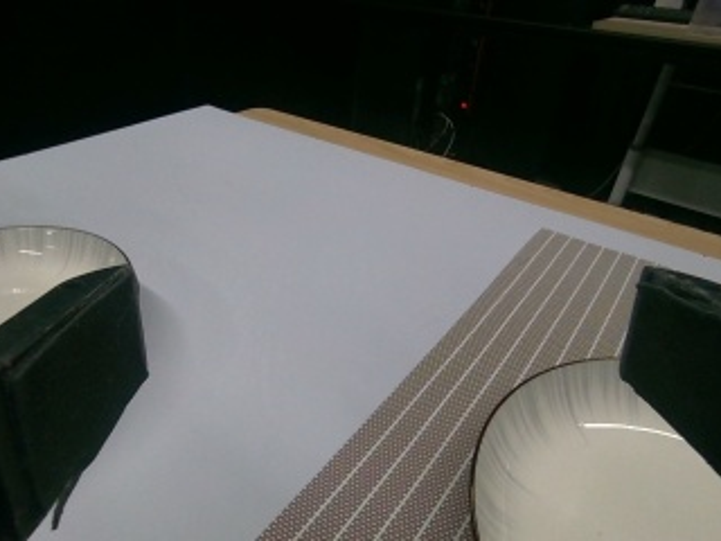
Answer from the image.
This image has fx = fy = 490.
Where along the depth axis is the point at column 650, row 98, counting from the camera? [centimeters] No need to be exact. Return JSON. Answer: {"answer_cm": 148}
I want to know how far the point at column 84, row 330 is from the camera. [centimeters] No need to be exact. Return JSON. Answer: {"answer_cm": 7}
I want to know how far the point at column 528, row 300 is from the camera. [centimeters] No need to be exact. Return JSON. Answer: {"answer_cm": 33}
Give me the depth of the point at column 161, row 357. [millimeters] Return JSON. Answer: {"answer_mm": 274}
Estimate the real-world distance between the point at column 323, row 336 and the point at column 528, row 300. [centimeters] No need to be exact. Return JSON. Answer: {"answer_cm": 14}
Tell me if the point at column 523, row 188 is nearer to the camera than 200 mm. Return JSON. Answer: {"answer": false}
